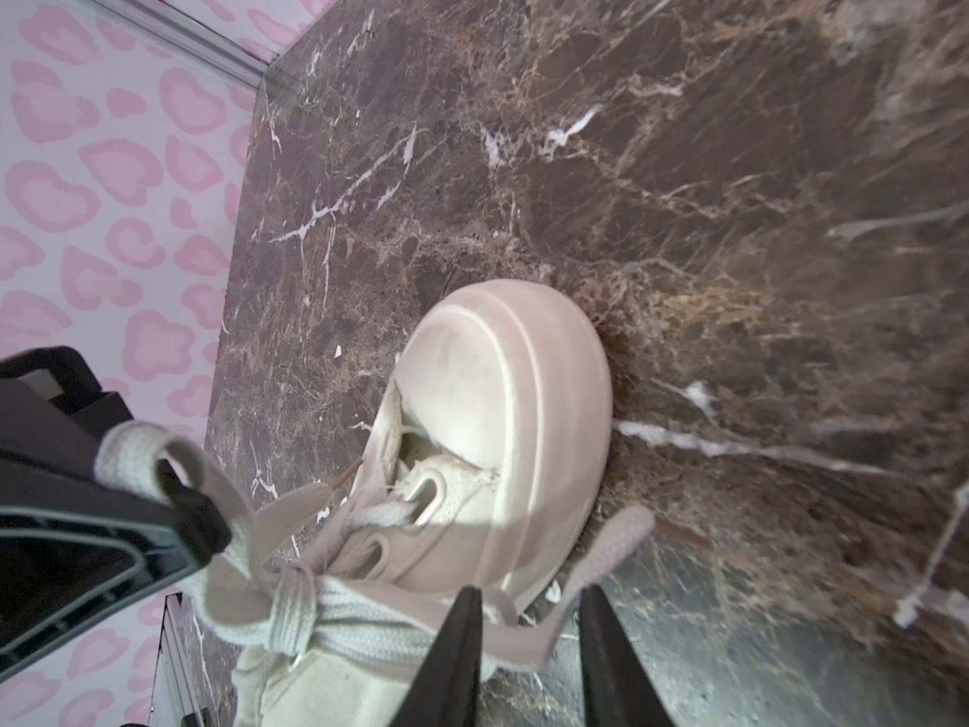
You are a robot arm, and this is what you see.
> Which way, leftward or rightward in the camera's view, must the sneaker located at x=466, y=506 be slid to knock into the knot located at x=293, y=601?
Leftward
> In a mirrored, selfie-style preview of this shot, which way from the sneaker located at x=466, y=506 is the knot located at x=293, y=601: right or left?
Right
